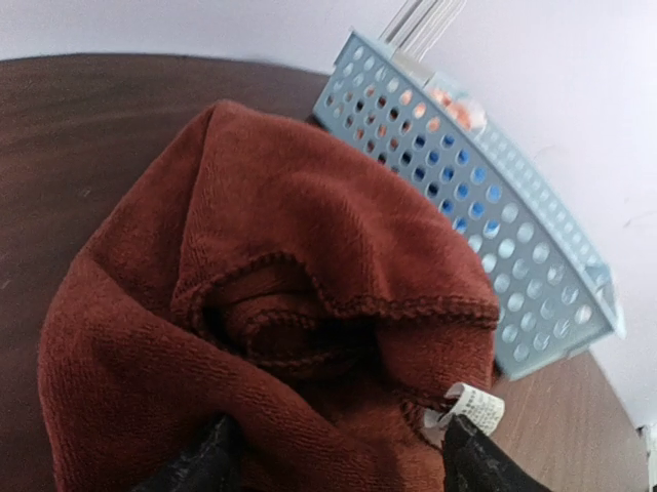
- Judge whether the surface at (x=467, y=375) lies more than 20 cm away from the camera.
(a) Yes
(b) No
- (b)
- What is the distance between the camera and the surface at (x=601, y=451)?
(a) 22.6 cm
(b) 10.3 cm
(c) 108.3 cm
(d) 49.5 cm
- (a)
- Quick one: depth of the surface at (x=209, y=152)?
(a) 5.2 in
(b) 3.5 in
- (a)
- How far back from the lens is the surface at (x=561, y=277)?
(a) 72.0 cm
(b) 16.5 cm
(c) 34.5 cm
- (b)
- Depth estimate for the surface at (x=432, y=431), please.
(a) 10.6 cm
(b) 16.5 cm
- (a)
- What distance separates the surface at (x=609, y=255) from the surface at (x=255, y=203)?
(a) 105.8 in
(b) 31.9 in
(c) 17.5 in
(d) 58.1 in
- (c)
